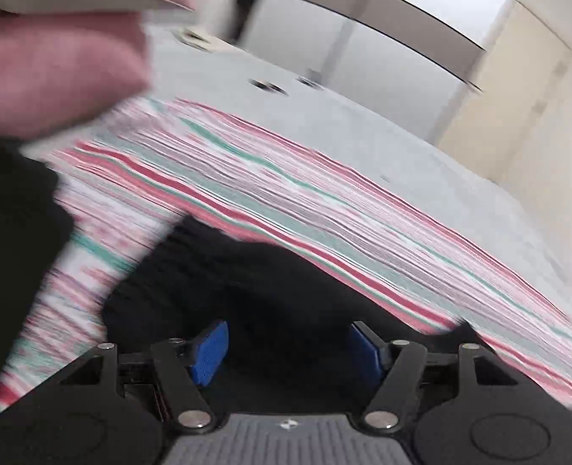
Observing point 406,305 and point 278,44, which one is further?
point 278,44

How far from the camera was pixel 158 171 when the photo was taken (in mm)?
343

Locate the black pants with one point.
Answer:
[256, 286]

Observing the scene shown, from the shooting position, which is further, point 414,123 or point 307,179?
point 414,123

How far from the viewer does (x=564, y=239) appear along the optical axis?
139.8cm

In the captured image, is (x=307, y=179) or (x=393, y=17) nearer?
(x=307, y=179)

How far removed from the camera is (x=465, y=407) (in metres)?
0.06

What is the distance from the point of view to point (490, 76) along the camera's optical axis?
188.7cm

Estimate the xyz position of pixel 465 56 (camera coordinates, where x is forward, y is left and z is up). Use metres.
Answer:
(1.638, -1.173, 1.203)

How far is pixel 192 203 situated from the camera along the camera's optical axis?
324 millimetres

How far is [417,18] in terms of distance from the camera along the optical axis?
1591mm

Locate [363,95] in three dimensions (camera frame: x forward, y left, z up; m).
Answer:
(1.900, -0.494, 0.897)

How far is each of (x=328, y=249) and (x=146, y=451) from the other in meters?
0.34

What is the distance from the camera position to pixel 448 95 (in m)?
1.79

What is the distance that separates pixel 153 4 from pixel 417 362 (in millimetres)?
451

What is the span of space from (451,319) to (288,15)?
2.07 metres

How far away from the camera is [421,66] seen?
1.74 meters

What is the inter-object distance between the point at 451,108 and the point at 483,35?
2.034 feet
